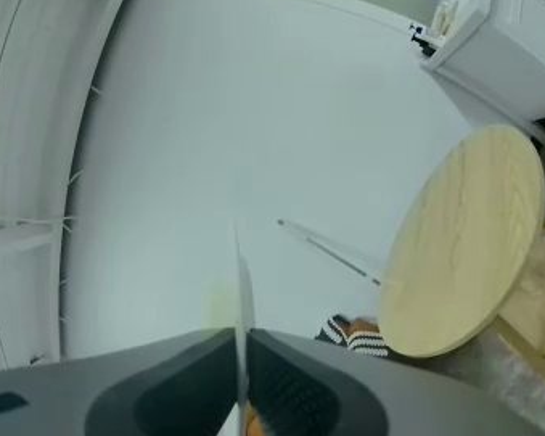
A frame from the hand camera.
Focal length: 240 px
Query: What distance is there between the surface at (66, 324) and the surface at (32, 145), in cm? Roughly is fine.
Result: The distance is about 183 centimetres.
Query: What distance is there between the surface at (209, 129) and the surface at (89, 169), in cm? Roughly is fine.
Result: The distance is about 107 centimetres.
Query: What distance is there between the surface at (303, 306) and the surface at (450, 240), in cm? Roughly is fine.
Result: The distance is about 96 centimetres.
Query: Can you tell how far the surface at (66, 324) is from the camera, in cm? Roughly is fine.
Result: Maybe 191 centimetres.
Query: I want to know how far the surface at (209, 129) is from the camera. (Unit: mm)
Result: Close to 1271 millimetres.
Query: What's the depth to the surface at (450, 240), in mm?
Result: 482 millimetres from the camera.
